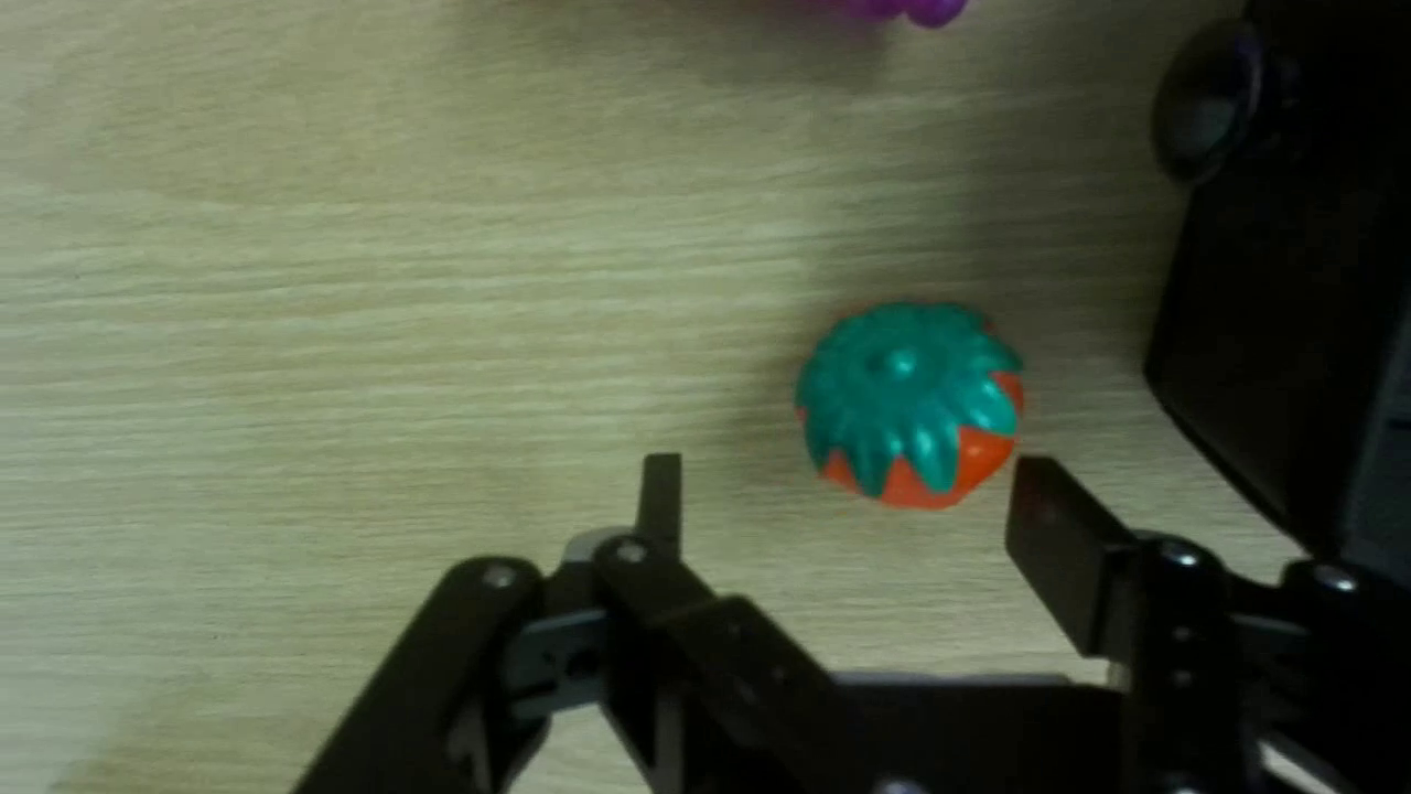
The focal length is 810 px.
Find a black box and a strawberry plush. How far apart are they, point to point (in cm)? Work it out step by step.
Black box: at (1256, 364), depth ≈ 12.7 cm
Strawberry plush: at (911, 404), depth ≈ 16.5 cm
Gap in the image plane ≈ 4.5 cm
Depth gap = 16.5 − 12.7 = 3.8 cm
Straight-line distance = √(gap in the image plane² + depth gap²) = √(4.5² + 3.8²) = 5.9 cm
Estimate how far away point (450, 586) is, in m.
0.111
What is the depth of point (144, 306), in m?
0.213
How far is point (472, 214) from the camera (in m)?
0.191
